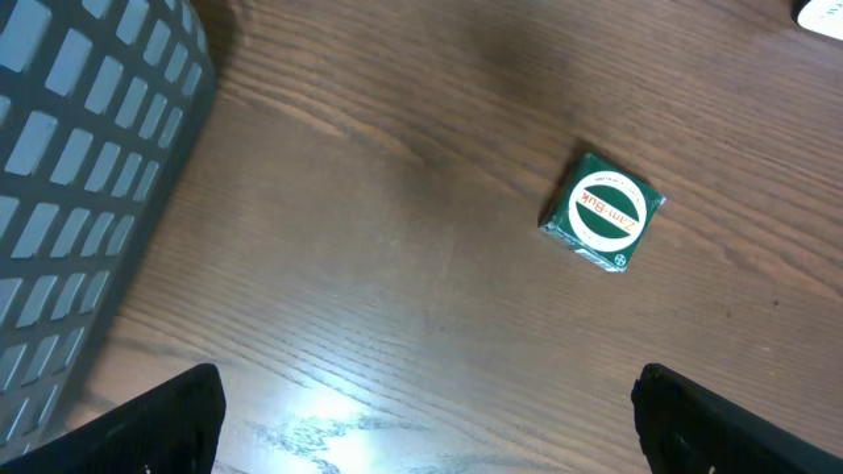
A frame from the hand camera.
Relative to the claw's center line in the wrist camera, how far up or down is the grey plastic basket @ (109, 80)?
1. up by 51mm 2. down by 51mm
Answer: 1
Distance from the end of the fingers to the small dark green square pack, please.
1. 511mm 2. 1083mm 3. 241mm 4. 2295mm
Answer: 3
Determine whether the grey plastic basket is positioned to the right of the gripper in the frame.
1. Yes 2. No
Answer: 2
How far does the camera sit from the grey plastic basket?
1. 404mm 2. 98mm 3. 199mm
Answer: 3
